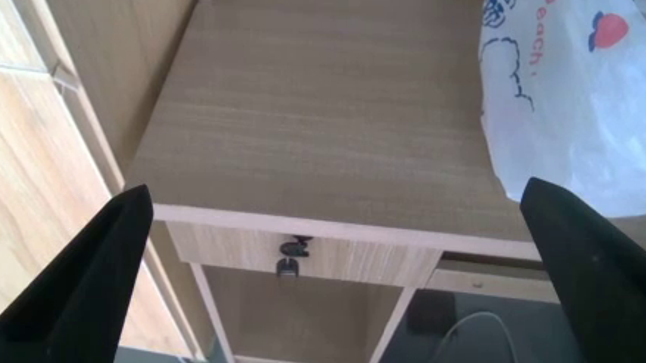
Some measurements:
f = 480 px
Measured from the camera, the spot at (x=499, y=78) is 46.9 cm away.
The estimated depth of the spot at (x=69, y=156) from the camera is 45.4 cm.
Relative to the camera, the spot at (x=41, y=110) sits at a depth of 40.9 cm.
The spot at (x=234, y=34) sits 58.9 cm from the camera.
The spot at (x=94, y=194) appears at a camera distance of 49.9 cm.
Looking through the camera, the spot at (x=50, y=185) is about 49.8 cm away.
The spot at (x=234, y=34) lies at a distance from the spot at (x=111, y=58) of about 17.7 cm.
